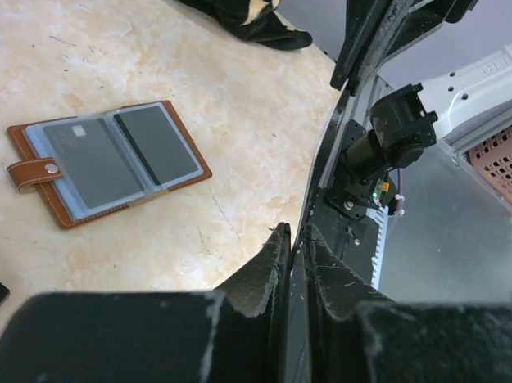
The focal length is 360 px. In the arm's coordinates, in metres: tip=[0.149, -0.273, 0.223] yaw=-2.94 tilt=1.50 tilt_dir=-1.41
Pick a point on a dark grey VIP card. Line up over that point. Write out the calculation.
Dark grey VIP card: at (96, 168)
Where the gripper would land: (165, 333)
Error right in the picture ≈ -0.095 m
Error up in the picture ≈ 0.126 m
Picture right, in the arm's axes = (cos(yaw), sin(yaw)) = (cos(-2.94), sin(-2.94)) = (-0.980, -0.200)
Picture up, in the arm's axes = (-sin(yaw), cos(yaw)) = (0.200, -0.980)
Move = error right × picture right + error up × picture up = -0.095 × (-0.980, -0.200) + 0.126 × (0.200, -0.980) = (0.118, -0.104) m
Goal = tip + move = (0.149, -0.273) + (0.118, -0.104) = (0.267, -0.377) m
Distance to move = √(0.118² + (-0.104)²) = 0.157 m
Lined up already (within 0.02 m)? 0.157 ≥ 0.02, so no
